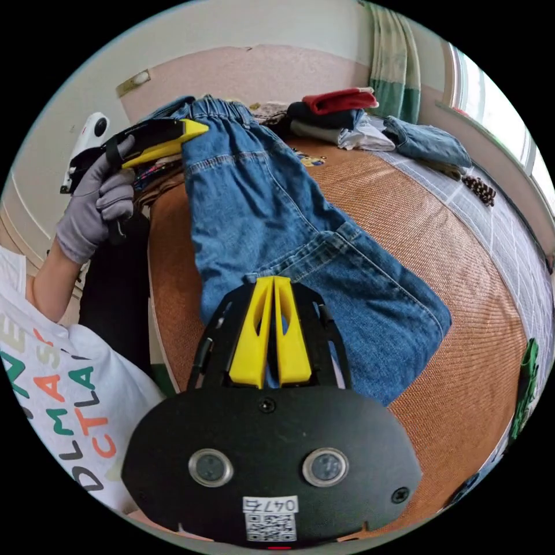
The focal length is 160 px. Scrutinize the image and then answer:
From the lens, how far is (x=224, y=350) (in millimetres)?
68

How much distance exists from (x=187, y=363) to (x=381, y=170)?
0.551 meters

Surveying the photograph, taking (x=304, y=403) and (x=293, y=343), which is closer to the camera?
(x=304, y=403)

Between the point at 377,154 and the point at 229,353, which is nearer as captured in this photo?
the point at 229,353

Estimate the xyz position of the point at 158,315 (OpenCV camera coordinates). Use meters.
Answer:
(-0.178, 0.048, 0.196)

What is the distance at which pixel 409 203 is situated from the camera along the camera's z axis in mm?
250

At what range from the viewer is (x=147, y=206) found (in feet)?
1.140

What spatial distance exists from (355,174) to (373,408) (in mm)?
410

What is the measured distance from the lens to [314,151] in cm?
35.8

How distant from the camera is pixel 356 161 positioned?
0.326 meters

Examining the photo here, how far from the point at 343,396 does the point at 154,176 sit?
55.3cm

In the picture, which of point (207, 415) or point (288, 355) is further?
point (288, 355)

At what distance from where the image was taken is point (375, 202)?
251 mm

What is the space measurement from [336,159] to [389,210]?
21.3 centimetres

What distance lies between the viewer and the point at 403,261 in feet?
0.638

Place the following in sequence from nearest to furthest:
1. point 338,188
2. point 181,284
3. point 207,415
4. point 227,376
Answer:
point 207,415 < point 227,376 < point 181,284 < point 338,188

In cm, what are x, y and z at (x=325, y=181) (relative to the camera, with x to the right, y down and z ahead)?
(9.5, -20.6, 28.5)

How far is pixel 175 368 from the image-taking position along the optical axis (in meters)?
0.164

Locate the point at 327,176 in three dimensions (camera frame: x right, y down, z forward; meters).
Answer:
(0.102, -0.224, 0.293)

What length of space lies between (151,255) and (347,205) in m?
0.370

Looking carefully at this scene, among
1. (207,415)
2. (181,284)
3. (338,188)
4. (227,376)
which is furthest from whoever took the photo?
(338,188)

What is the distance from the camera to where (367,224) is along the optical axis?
228 millimetres
